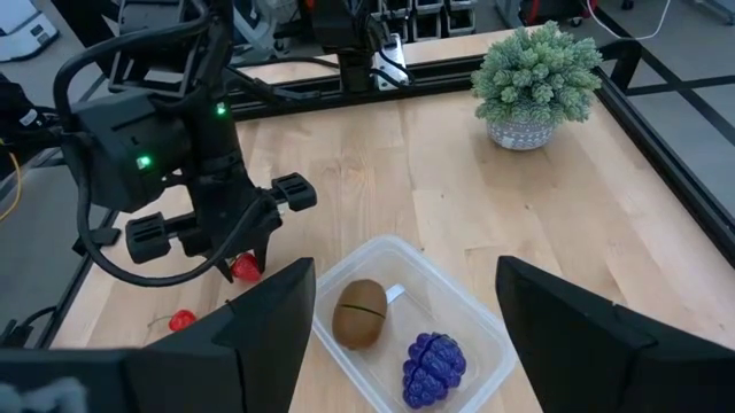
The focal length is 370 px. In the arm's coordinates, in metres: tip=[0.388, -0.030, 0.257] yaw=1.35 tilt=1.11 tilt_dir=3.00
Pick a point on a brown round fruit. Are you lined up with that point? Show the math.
Brown round fruit: pixel (358, 312)
Going straight down, the gripper lands: below the picture
Error right in the picture ≈ -0.052 m
Error up in the picture ≈ 0.100 m
Picture right, in the arm's axes = (cos(yaw), sin(yaw)) = (cos(1.35), sin(1.35)) = (0.219, 0.976)
Picture up, in the arm's axes = (-sin(yaw), cos(yaw)) = (-0.976, 0.219)
Move = error right * picture right + error up * picture up = -0.052 * (0.219, 0.976) + 0.100 * (-0.976, 0.219) = (-0.109, -0.029) m
Goal = tip + move = (0.388, -0.030) + (-0.109, -0.029) = (0.279, -0.059) m
Length of the move = sqrt((-0.109)^2 + (-0.029)^2) = 0.113 m
Lined up (within 0.02 m)? 0.113 >= 0.02, so no
